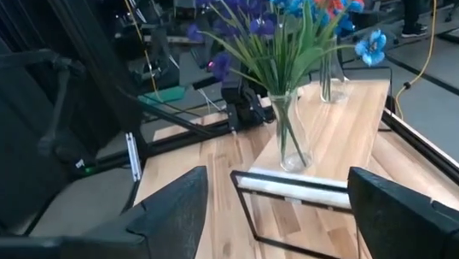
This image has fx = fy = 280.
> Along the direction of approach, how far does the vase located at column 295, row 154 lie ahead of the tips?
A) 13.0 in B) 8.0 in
A) 13.0 in
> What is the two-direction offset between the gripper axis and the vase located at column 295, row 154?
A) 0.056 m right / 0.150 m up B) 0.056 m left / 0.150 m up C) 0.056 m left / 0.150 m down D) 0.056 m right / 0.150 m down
D) 0.056 m right / 0.150 m down
